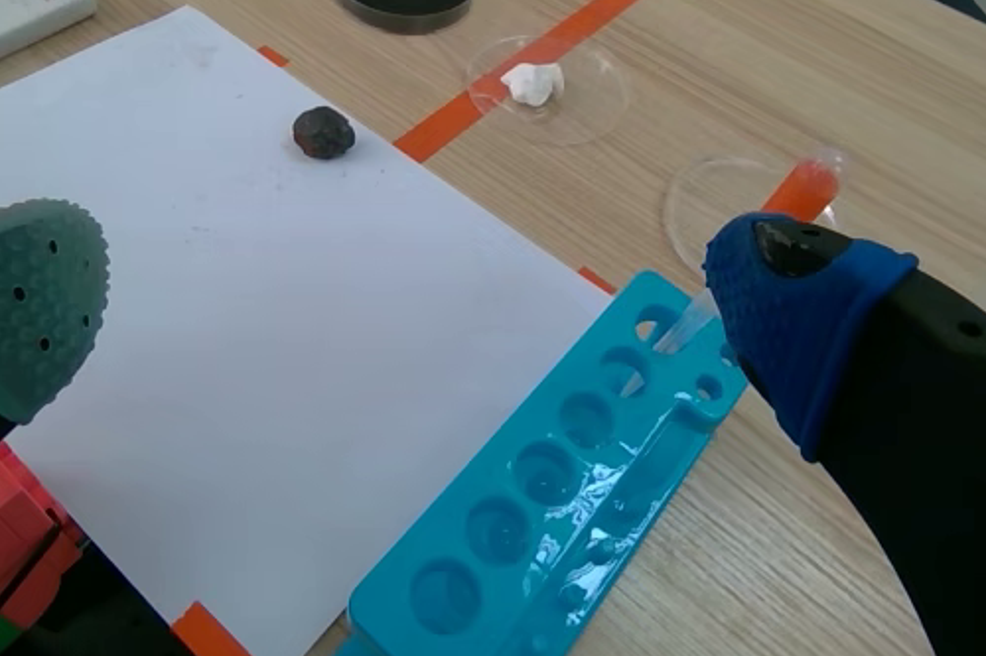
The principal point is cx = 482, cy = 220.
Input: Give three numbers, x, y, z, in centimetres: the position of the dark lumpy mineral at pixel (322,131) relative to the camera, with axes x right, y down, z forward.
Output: (-7.7, -4.3, 37.2)
